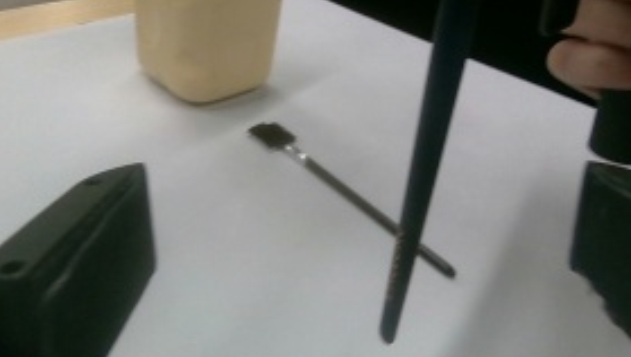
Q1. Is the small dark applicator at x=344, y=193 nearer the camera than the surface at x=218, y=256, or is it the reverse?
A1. the surface at x=218, y=256

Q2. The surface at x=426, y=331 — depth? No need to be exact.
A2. 23 centimeters

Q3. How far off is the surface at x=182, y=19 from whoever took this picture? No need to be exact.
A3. 31 centimeters

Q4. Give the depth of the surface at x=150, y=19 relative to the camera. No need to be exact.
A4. 32 centimeters

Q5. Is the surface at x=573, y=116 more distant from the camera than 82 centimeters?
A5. no

